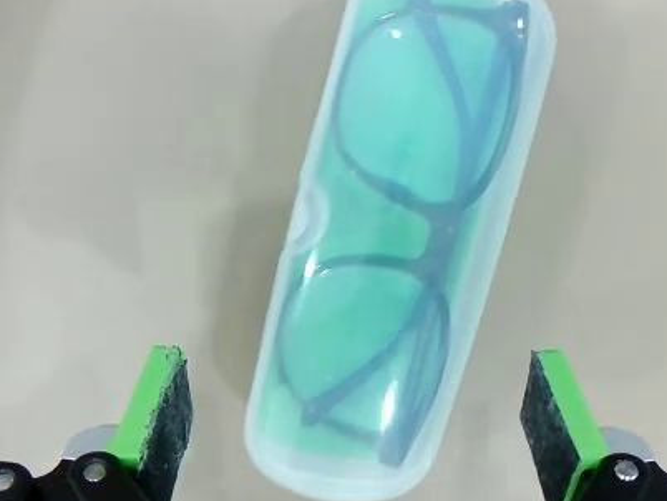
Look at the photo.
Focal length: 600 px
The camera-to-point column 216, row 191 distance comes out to 0.182 m.
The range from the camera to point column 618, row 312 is 0.206 m.
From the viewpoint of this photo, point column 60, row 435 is 0.197 m away.
